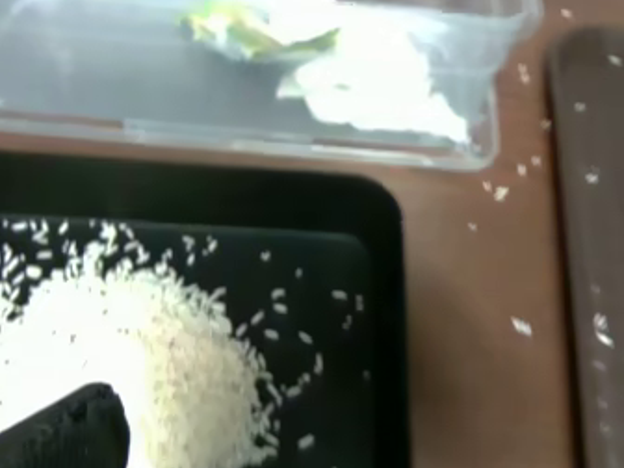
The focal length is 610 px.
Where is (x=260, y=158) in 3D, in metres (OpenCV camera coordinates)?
(-0.028, -0.043, 0.347)

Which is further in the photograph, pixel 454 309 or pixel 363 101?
pixel 363 101

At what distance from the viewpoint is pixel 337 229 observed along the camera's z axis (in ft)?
1.043

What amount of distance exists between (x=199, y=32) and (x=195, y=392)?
6.48 inches

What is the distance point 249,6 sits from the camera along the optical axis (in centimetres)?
26.8

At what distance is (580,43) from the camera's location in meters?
0.404

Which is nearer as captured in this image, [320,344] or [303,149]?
[320,344]

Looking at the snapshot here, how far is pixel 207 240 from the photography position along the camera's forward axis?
0.316 metres

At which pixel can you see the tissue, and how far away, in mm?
[374, 77], 307 mm

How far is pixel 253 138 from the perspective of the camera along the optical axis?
0.349 m

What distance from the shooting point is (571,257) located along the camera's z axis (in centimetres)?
31.4

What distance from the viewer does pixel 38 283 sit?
30.1 centimetres

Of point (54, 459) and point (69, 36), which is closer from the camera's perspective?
point (54, 459)

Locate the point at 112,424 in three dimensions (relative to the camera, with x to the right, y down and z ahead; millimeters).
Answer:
(-30, 29, 98)

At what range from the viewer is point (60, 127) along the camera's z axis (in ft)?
1.157

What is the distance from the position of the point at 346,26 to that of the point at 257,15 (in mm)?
41

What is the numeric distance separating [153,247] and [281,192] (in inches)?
2.76

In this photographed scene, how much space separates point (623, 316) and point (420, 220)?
4.63 inches
